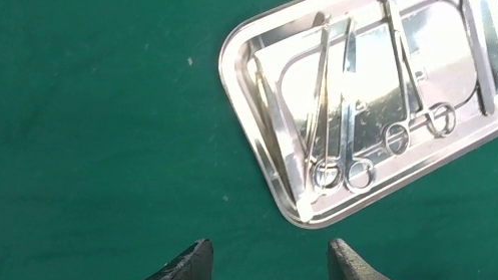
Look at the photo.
**Question:** On which side, left or right, of the fingers is the tray seen at (266, 161)?
A: right B: left
**Answer:** B

**Question:** What advance is still needed to bring the fingertips level with the tray seen at (266, 161)?
A: 13cm B: 21cm
**Answer:** A

